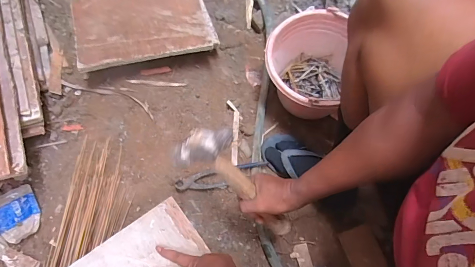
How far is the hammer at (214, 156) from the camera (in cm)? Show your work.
Edge pixels: (178, 146), (289, 229)
Real span parallel to the image plane ≈ 23.9 cm
Apparent span = √((289 − 178)² + (229 − 146)²) = 139 px
Focal length ≈ 320 px
Distance from the camera = focal length × real span ÷ apparent span = 320 × 23.9 ÷ 139 = 55.0 cm
